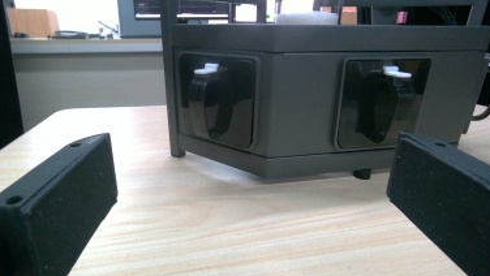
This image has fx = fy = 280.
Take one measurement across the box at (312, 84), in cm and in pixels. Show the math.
True size ≈ 26.0 cm
Opposite edges: (164, 80), (479, 89)
Size in pixels = √((479 - 164)² + (89 - 80)²) = 315 px
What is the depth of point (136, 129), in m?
0.352
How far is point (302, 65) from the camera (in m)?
0.184
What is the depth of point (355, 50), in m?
0.191
